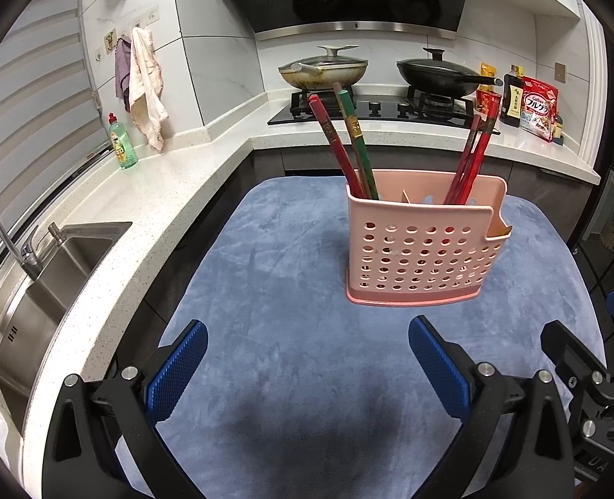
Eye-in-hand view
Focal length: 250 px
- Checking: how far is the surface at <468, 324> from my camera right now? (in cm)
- Roughly 24.4 cm from the viewpoint.
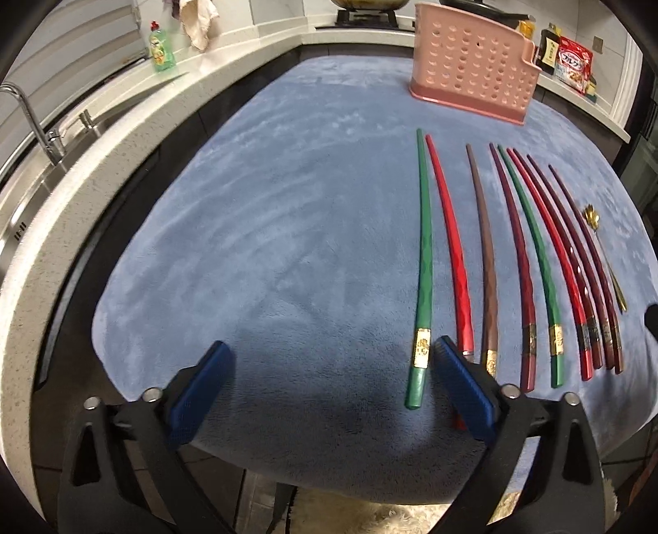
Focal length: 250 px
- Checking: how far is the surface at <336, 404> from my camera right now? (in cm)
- Roughly 10.6 cm from the viewpoint.
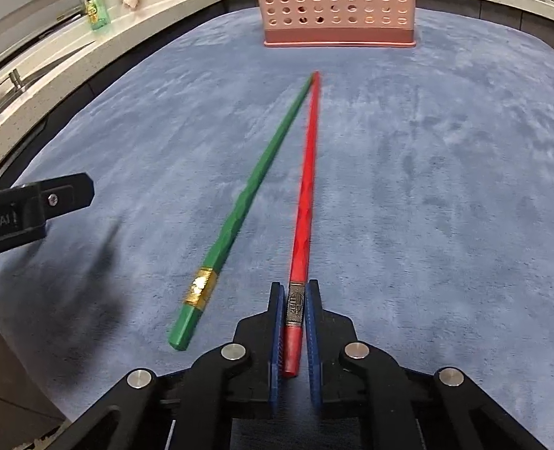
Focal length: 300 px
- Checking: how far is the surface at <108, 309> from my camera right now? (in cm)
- Roughly 13.9 cm from the viewpoint.
